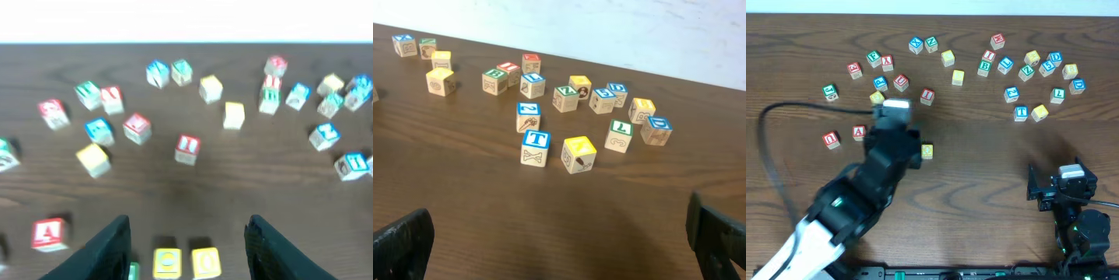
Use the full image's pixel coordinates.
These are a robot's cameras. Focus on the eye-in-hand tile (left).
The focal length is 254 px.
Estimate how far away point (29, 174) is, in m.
0.357
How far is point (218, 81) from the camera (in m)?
0.500
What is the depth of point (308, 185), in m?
0.389
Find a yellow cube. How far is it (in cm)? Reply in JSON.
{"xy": [166, 263], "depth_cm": 28.4}
